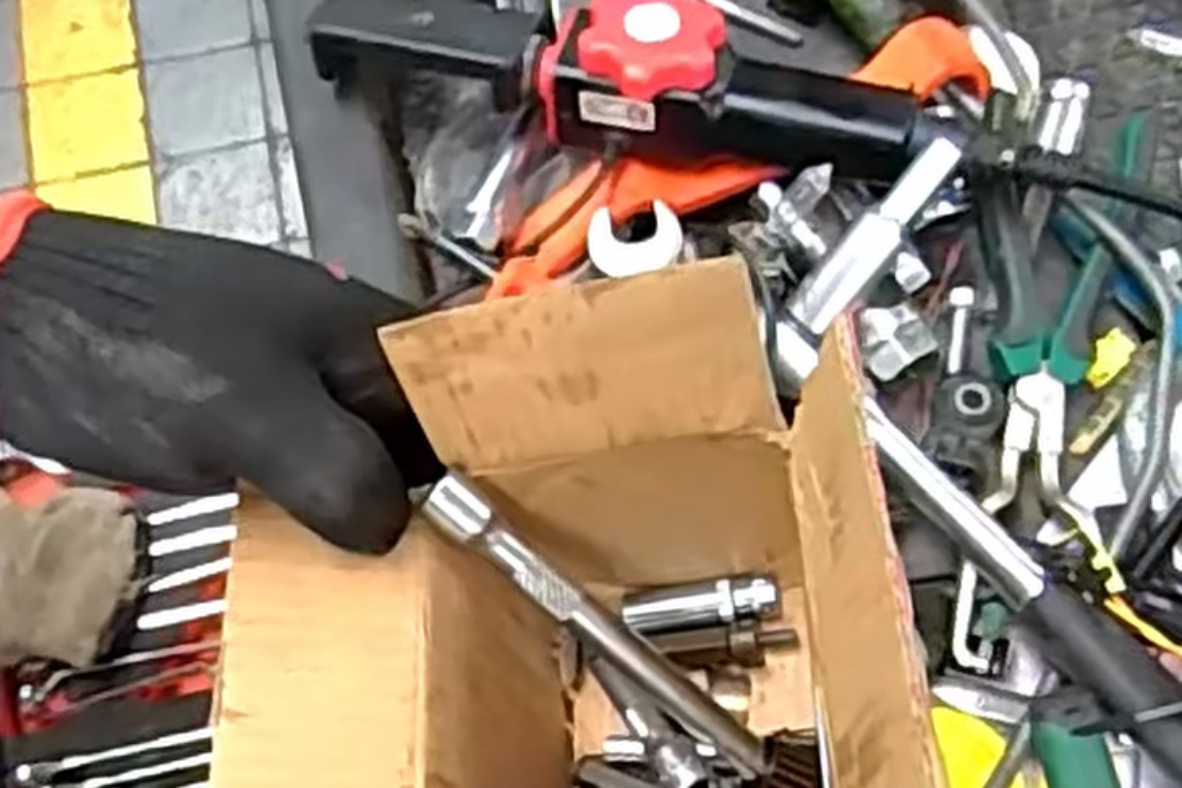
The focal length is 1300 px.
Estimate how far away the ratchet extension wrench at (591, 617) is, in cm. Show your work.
Opposite edges: (428, 489), (762, 779)
Actual span parallel to the image plane: about 12.6 cm
Apparent span = sqrt((762 - 428)^2 + (779 - 489)^2) = 442 px
Depth = focal length * actual span / apparent span = 1300 * 12.6 / 442 = 37.1 cm
